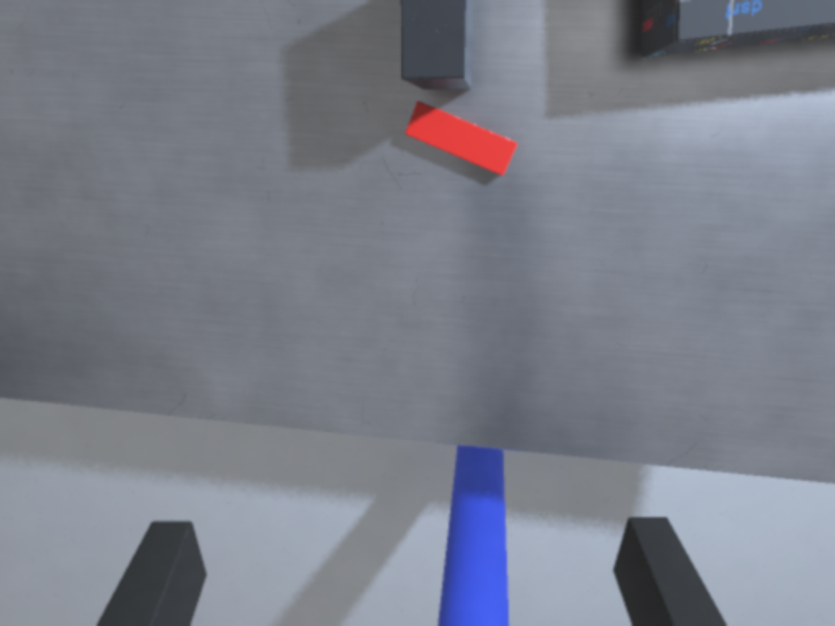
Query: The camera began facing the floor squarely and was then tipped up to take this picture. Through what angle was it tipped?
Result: About 19°
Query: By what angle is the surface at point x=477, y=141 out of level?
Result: About 0°
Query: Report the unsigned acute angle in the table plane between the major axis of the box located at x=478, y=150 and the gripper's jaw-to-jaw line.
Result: About 22°
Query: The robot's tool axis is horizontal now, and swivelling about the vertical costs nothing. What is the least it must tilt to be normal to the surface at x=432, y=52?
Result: About 90°
